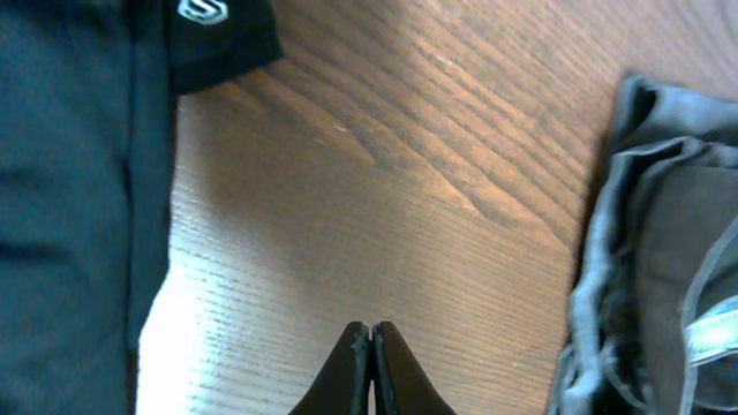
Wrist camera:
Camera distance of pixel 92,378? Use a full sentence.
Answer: Pixel 92,378 is at a depth of 151 mm.
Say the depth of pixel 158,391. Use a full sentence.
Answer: The estimated depth of pixel 158,391 from the camera is 170 mm.
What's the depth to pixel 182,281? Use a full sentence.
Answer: Pixel 182,281 lies at roughly 169 mm from the camera.
